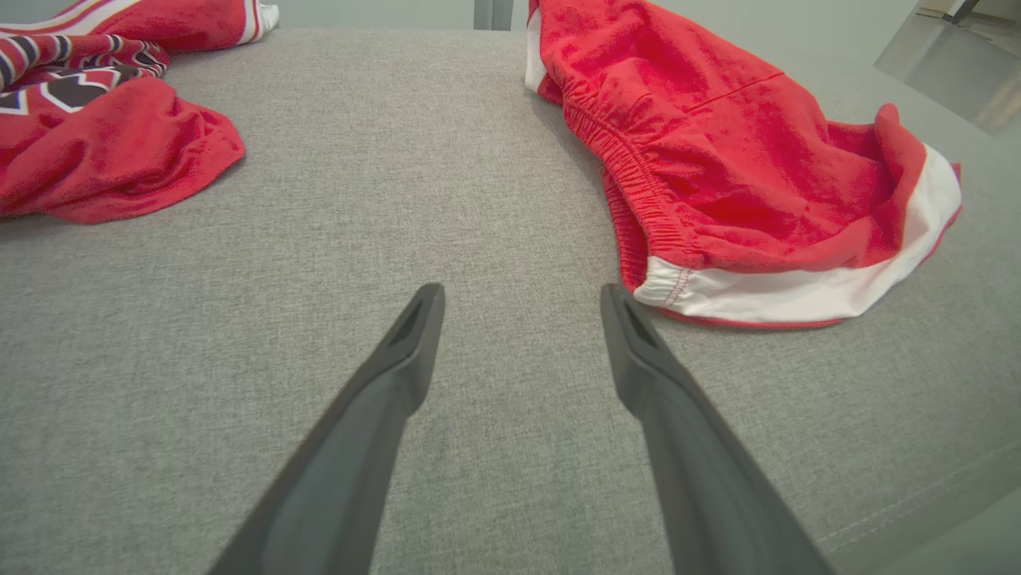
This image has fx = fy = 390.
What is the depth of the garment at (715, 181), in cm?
21.2
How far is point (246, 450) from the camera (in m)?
0.134
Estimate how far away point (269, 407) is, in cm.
14.2
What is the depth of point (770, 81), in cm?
23.7
